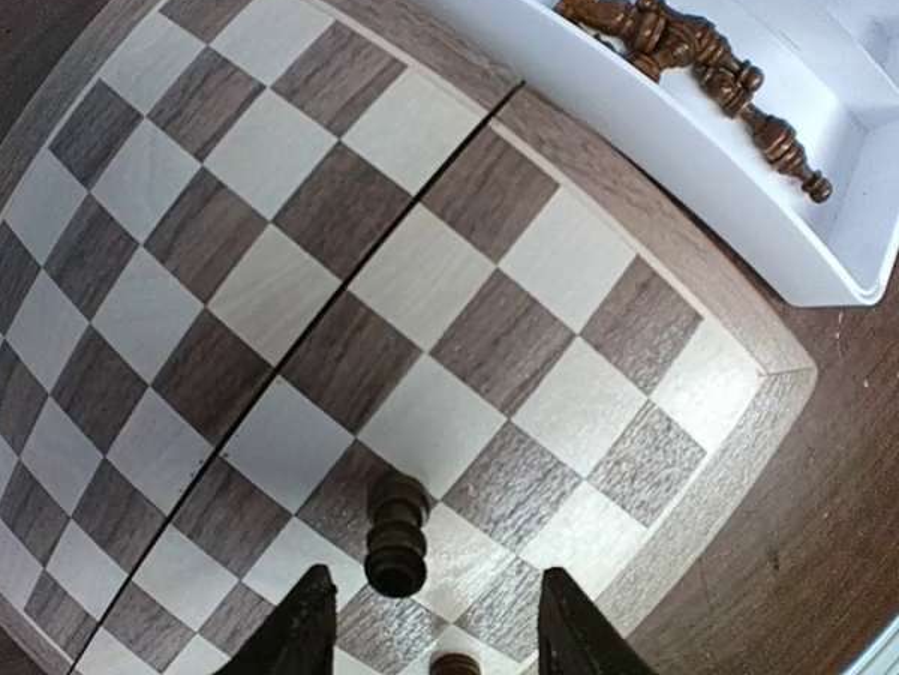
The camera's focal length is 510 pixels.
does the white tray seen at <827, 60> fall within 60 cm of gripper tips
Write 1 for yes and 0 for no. 1
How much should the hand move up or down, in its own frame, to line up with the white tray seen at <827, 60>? 13.1 cm up
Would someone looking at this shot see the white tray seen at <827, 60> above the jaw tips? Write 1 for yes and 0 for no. 1
